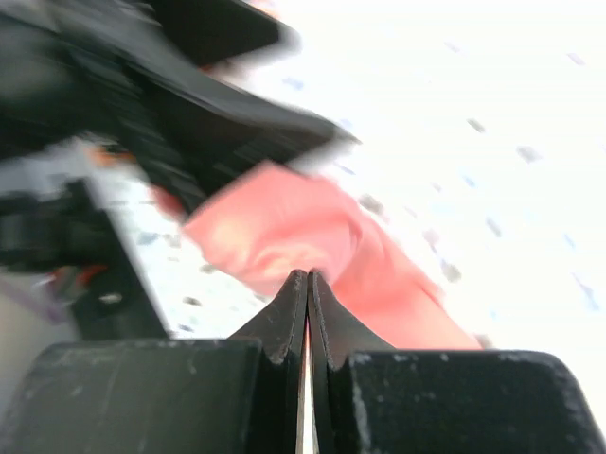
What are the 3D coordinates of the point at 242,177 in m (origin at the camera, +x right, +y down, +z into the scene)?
(-0.030, -0.024, 0.163)

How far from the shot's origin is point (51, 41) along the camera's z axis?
13.5cm

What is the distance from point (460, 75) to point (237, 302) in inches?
14.02

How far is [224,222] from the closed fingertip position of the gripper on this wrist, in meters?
0.042

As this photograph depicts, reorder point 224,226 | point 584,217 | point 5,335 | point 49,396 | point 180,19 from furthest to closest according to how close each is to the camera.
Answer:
point 5,335 → point 584,217 → point 180,19 → point 224,226 → point 49,396

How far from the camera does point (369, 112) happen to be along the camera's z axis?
0.419 metres

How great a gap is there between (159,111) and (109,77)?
24 millimetres

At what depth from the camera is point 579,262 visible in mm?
341

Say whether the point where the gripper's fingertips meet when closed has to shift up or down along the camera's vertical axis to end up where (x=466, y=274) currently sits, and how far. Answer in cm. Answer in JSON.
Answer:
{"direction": "down", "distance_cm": 2.4}

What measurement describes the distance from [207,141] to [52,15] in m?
0.058

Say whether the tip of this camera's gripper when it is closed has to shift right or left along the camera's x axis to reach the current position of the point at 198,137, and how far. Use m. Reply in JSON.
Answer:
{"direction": "left", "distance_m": 0.039}

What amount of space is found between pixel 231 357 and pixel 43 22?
16.2 cm

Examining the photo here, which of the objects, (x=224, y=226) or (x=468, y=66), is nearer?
(x=224, y=226)

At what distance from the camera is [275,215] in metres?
0.159

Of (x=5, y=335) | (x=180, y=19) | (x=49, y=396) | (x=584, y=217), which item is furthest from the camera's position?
(x=5, y=335)

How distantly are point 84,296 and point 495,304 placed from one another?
1.687 feet

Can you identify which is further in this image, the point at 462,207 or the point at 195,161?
the point at 462,207

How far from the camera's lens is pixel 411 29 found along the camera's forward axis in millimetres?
414

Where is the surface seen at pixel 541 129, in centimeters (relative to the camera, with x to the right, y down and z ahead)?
(22.7, -10.2, 36.3)

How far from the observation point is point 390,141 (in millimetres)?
408

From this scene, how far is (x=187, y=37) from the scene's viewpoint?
8.09 inches

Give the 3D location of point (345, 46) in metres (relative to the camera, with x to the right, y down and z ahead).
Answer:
(0.041, -0.220, 0.437)

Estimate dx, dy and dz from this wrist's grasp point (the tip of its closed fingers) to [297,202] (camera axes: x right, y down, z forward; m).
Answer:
(-0.004, -0.031, 0.015)

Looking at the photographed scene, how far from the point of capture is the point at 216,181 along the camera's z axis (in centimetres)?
15.6

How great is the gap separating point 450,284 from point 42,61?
357 mm

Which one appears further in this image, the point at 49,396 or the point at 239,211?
the point at 239,211

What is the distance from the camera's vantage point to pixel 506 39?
381 mm
